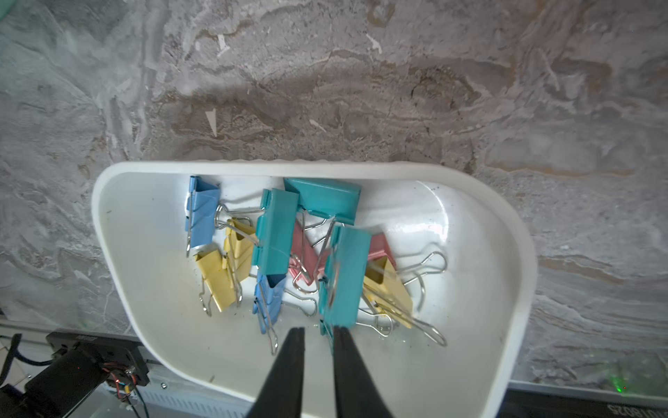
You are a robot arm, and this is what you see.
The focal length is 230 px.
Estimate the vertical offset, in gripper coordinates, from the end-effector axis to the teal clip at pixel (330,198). up: 2.4 cm
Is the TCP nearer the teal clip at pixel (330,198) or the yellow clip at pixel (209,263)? the teal clip
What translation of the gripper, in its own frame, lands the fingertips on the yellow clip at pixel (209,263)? left: 9.9 cm, then down: 4.7 cm, then forward: 10.0 cm
